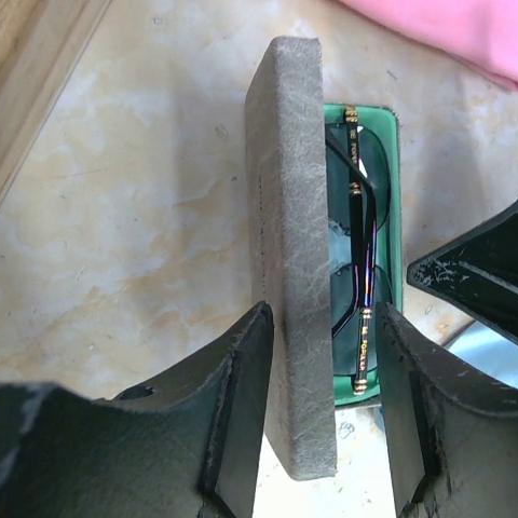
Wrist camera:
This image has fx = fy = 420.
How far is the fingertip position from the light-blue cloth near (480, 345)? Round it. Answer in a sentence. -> It's 15 centimeters.
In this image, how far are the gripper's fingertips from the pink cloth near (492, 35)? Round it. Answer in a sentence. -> It measures 20 centimeters.
